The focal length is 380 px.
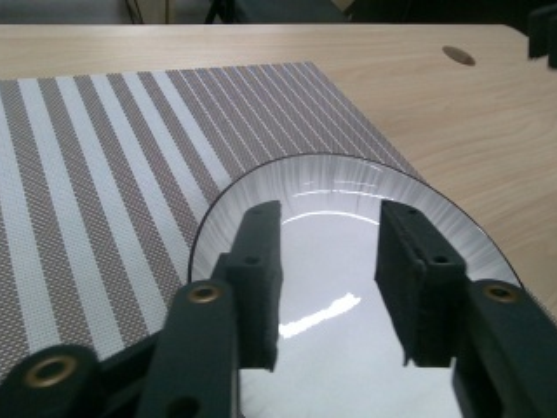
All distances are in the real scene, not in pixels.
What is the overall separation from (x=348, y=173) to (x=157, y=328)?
0.145m

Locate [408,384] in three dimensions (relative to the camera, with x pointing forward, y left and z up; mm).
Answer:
(188, -66, -89)

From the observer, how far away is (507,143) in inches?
14.79

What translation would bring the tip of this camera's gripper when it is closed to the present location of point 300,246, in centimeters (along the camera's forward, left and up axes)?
(11.6, 0.1, -1.5)

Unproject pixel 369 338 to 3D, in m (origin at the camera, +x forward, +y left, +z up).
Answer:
(0.201, -0.049, -0.070)

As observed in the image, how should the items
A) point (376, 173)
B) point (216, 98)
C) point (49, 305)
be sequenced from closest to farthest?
point (49, 305)
point (376, 173)
point (216, 98)

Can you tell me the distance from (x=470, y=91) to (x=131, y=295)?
1.408ft

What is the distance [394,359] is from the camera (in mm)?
196

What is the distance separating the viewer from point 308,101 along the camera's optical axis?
336mm

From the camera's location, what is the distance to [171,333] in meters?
0.063

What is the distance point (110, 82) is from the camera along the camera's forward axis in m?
0.290

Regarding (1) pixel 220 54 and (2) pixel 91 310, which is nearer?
(2) pixel 91 310

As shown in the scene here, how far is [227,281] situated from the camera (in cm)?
7.8

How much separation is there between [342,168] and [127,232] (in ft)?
0.440

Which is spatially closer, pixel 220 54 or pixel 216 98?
pixel 216 98

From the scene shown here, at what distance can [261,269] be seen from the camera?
7.8 centimetres

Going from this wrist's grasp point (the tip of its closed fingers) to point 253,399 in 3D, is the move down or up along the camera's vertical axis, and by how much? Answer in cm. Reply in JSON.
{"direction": "down", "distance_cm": 7.8}

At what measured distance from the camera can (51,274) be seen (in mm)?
187

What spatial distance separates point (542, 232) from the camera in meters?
0.295

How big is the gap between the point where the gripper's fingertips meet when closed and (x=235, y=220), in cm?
10.0

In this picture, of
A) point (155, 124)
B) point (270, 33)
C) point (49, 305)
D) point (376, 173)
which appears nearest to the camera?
point (49, 305)

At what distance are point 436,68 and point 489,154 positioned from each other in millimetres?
155

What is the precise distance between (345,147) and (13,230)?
0.228m

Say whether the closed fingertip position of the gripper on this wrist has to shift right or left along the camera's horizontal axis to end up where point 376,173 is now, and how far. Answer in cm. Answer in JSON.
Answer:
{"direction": "right", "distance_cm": 5.0}

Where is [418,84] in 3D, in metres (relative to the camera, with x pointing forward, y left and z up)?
(0.413, -0.157, 0.139)

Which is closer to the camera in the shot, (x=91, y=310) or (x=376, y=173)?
(x=91, y=310)

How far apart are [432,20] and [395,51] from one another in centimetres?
118.5
